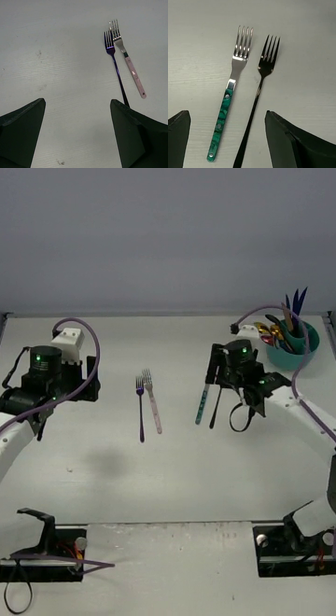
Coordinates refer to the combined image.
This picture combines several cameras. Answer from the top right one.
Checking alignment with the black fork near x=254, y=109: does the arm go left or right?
right

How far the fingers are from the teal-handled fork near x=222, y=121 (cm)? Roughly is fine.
approximately 15 centimeters

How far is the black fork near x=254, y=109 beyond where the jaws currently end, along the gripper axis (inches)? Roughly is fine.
approximately 3 inches

